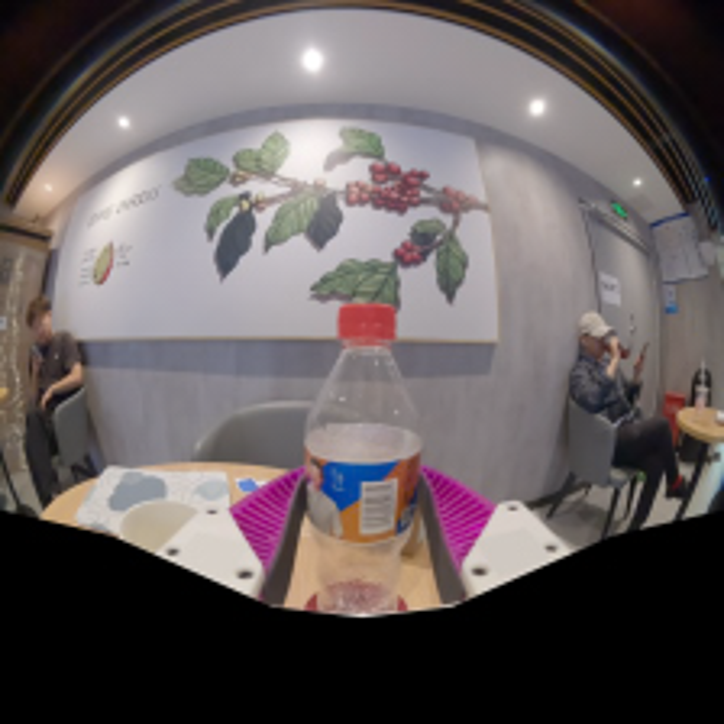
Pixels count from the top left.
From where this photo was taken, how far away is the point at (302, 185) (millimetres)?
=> Roughly 1123 mm from the viewpoint.
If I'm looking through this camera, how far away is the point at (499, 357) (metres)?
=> It's roughly 1.263 m from the lens.
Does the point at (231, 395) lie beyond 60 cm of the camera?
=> yes
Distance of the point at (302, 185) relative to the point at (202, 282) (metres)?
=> Best guess: 0.649 m.
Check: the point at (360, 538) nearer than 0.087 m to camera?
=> no
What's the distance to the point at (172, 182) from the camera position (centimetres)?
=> Its depth is about 105.8 cm.
